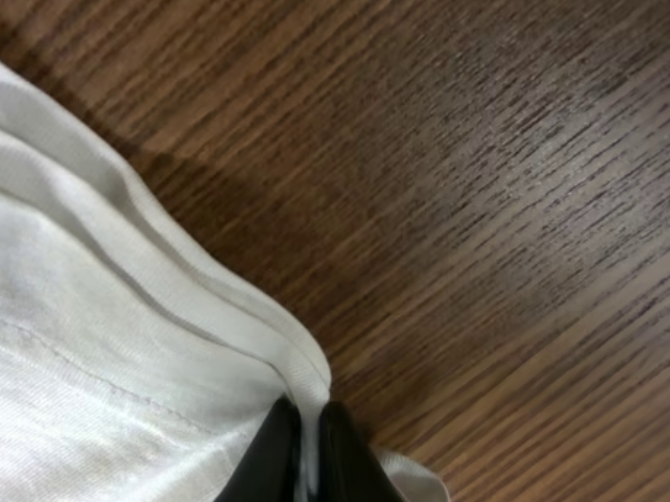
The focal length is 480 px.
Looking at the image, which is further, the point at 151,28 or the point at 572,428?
the point at 572,428

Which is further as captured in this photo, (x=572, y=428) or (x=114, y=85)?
(x=572, y=428)

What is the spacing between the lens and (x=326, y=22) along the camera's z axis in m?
0.074

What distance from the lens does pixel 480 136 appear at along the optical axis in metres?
0.085

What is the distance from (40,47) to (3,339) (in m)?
0.050

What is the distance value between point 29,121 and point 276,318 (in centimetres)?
5.2

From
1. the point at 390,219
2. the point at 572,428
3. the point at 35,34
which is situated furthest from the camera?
the point at 572,428

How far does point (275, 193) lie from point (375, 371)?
0.043 metres

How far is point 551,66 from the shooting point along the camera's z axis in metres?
0.083

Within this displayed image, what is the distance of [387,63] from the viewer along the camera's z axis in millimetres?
78

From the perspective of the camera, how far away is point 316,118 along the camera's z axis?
0.257 feet

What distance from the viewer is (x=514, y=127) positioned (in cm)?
8.6

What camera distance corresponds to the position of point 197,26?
7.0cm

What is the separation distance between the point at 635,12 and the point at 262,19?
0.208ft

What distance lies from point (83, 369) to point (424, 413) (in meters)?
0.070

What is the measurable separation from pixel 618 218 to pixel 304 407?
73 millimetres

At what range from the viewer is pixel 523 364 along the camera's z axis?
105 millimetres

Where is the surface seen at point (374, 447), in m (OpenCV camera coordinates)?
(0.009, 0.044, 0.106)

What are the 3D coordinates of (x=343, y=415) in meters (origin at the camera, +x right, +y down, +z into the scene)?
(0.001, 0.028, 0.082)

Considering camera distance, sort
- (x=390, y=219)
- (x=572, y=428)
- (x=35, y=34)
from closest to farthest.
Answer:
(x=35, y=34), (x=390, y=219), (x=572, y=428)

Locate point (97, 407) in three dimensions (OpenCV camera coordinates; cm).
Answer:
(-4.6, 3.0, 8.8)

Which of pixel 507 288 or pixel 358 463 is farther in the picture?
pixel 507 288

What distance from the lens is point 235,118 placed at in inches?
2.98
